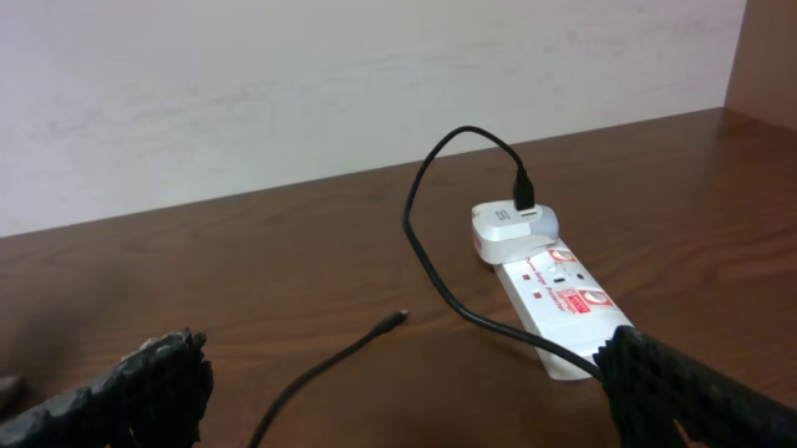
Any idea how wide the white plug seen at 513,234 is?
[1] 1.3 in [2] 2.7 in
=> [2] 2.7 in
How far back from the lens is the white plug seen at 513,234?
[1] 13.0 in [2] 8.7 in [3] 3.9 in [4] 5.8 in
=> [1] 13.0 in
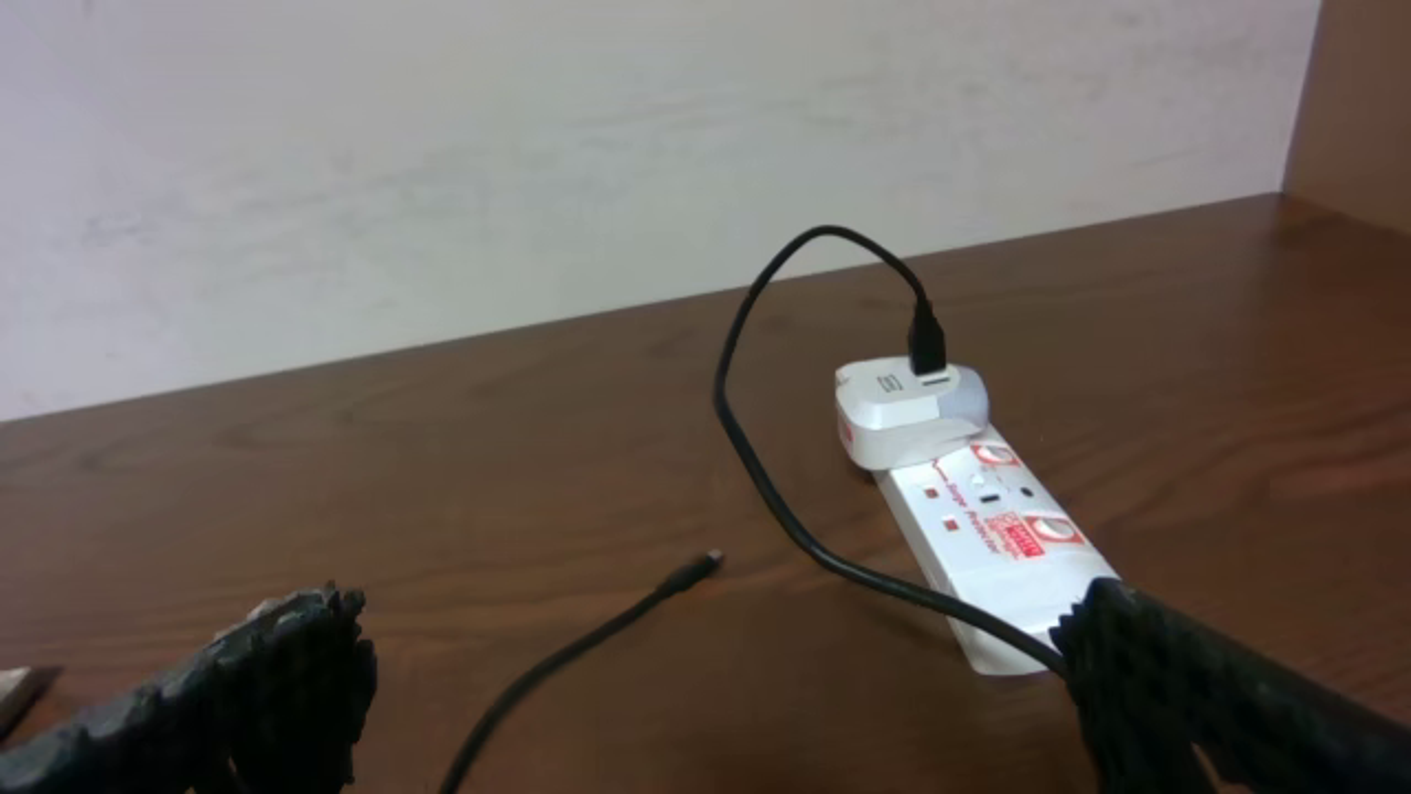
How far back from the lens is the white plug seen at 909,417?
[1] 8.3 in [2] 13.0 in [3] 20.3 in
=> [2] 13.0 in
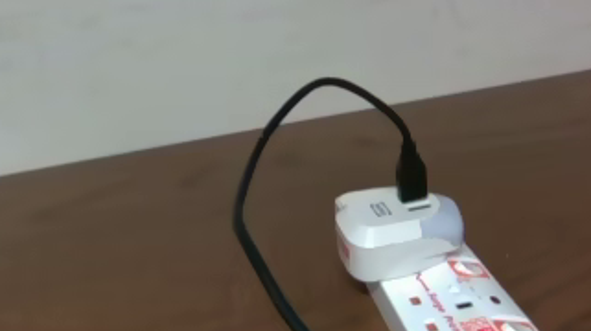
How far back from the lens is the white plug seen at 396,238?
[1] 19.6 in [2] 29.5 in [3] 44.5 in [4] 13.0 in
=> [4] 13.0 in
